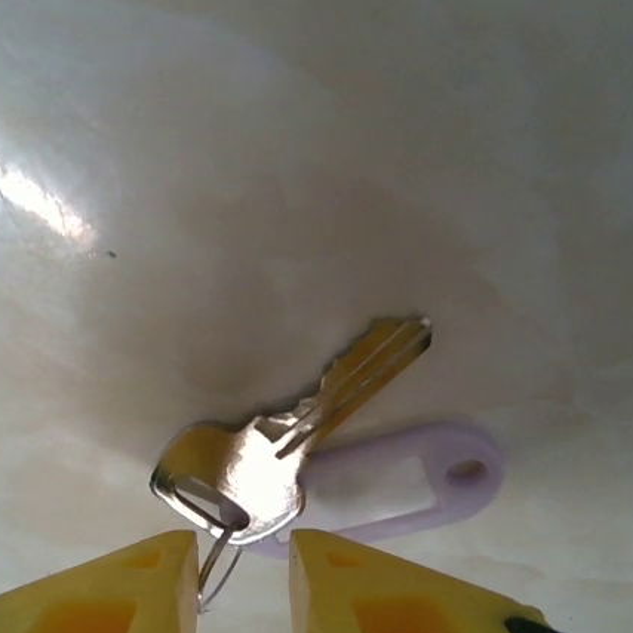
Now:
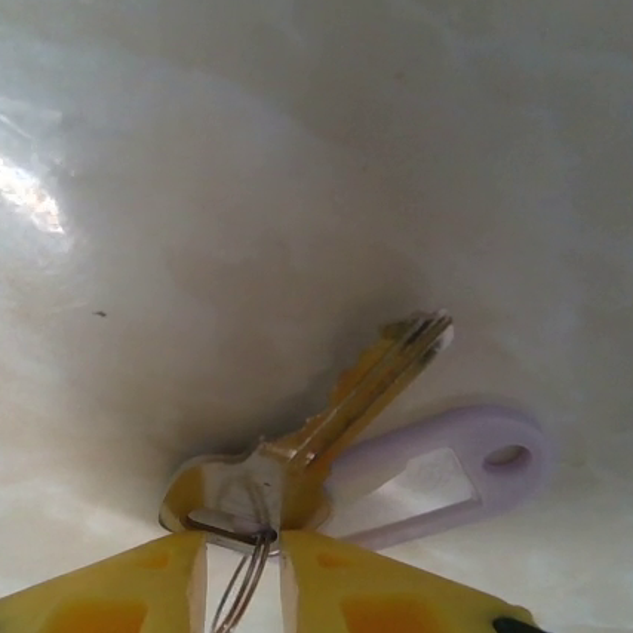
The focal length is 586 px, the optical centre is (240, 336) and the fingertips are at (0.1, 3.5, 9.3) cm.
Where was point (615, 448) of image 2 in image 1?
[603, 383]
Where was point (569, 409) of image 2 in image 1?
[555, 344]
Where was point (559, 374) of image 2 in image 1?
[543, 309]
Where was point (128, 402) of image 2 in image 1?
[138, 345]
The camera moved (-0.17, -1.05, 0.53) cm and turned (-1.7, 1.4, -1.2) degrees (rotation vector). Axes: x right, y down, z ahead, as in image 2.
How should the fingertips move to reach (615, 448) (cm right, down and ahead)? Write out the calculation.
In image 1: (603, 383)
Lens distortion: small
Without the rotation = (603, 383) rotated by (1.7, -1.4, 1.2) degrees = (582, 372)
Parallax in y = 372 − 448 = -76 px
Pixels from centre = 372 − 336 = 36 px
Depth = (focal length × move down − pixels from centre × move ahead) ÷ parallax = (586 × (-1.05) − 36 × 0.53) ÷ (-76) = (-615.3 − 19.08) ÷ (-76) = -634.38 ÷ (-76) = 8.3 cm
Right of the camera = (x − centre x) × depth ÷ focal length = (615 − 240) × 8.3 ÷ 586 = 5.3 cm
Down from the camera = (y − centre y) × depth ÷ focal length = (448 − 336) × 8.3 ÷ 586 = 1.6 cm
From the fingertips = (right, down, depth) − fingertips = (5.3, 1.6, 8.3) − (0.1, 3.5, 9.3) = (5.2, -1.9, -1.0) cm
If I closed now, would that point be between the fingertips? no
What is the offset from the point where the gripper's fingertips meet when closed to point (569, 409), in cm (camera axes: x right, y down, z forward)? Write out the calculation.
In image 1: (555, 344)
Lens distortion: small
Without the rotation = (555, 344) rotated by (1.7, -1.4, 1.2) degrees = (537, 333)
Parallax in y = 333 − 409 = -76 px
Pixels from centre = 333 − 336 = -3 px
Depth = (focal length × move down − pixels from centre × move ahead) ÷ parallax = (586 × (-1.05) − (-3) × 0.53) ÷ (-76) = (-615.3 − (-1.59)) ÷ (-76) = -613.71 ÷ (-76) = 8.1 cm
Right of the camera = (x − centre x) × depth ÷ focal length = (569 − 240) × 8.1 ÷ 586 = 4.5 cm
Down from the camera = (y − centre y) × depth ÷ focal length = (409 − 336) × 8.1 ÷ 586 = 1.0 cm
From the fingertips = (right, down, depth) − fingertips = (4.5, 1.0, 8.1) − (0.1, 3.5, 9.3) = (4.4, -2.5, -1.2) cm
If I closed now, would that point be between the fingertips? no
